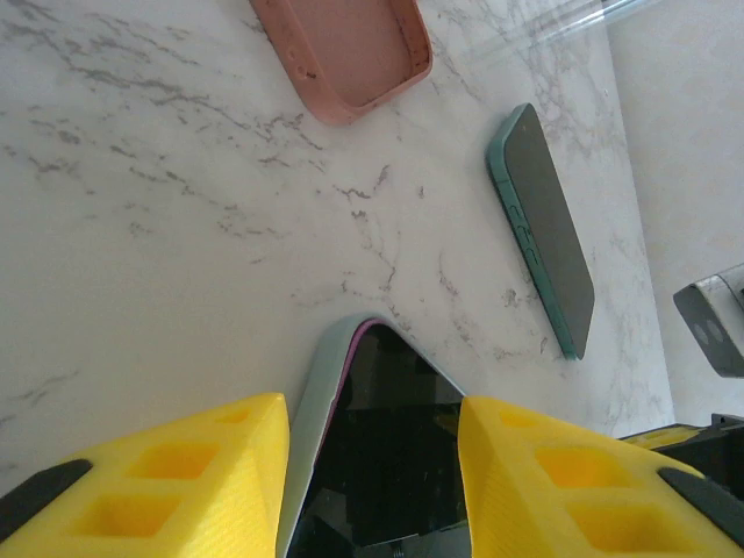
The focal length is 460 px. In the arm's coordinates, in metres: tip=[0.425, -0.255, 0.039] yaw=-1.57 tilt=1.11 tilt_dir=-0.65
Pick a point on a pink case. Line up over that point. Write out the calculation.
Pink case: at (350, 52)
Spot straight below the gripper: (316, 416)
Offset right in the image ≈ 0.011 m
Offset up in the image ≈ 0.114 m
Image right, in the arm's axes = (cos(yaw), sin(yaw)) = (cos(-1.57), sin(-1.57)) = (0.001, -1.000)
Image up, in the arm's axes = (-sin(yaw), cos(yaw)) = (1.000, 0.001)
Move = offset right × image right + offset up × image up = 0.011 × (0.001, -1.000) + 0.114 × (1.000, 0.001) = (0.114, -0.011) m
Goal = tip + move = (0.425, -0.255) + (0.114, -0.011) = (0.539, -0.266) m
Distance to move = √(0.114² + (-0.011)²) = 0.115 m
Lined up before the move (within 0.02 m)? 0.115 ≥ 0.02, so no
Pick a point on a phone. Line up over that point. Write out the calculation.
Phone: at (526, 180)
Spot straight below the gripper: (316, 416)
Offset right in the image ≈ 0.135 m
Offset up in the image ≈ 0.116 m
Image right, in the arm's axes = (cos(yaw), sin(yaw)) = (cos(-1.57), sin(-1.57)) = (0.001, -1.000)
Image up, in the arm's axes = (-sin(yaw), cos(yaw)) = (1.000, 0.001)
Move = offset right × image right + offset up × image up = 0.135 × (0.001, -1.000) + 0.116 × (1.000, 0.001) = (0.116, -0.135) m
Goal = tip + move = (0.425, -0.255) + (0.116, -0.135) = (0.541, -0.390) m
Distance to move = √(0.116² + (-0.135)²) = 0.178 m
Lined up before the move (within 0.02 m)? 0.178 ≥ 0.02, so no
